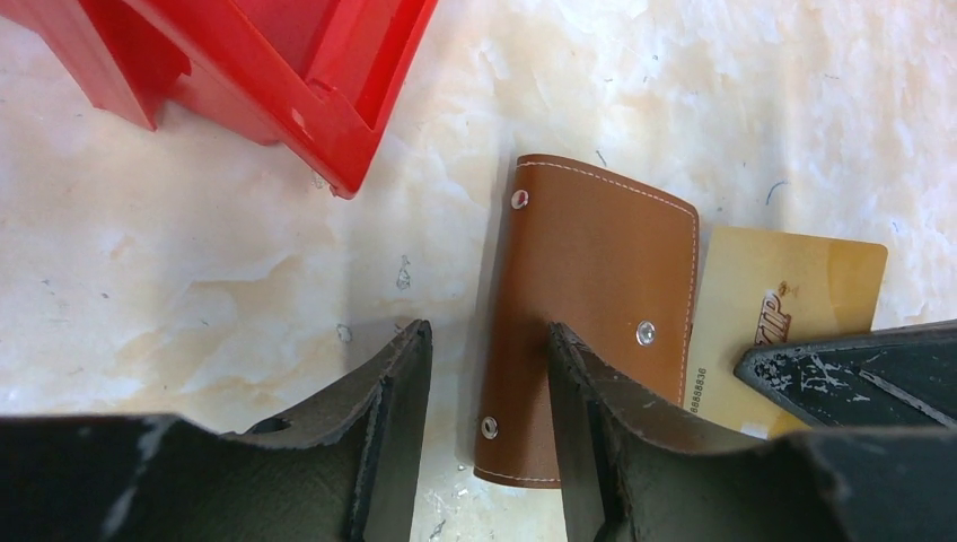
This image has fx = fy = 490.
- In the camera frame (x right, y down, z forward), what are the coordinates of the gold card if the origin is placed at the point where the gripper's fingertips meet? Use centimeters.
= (10.7, -1.4, 2.1)
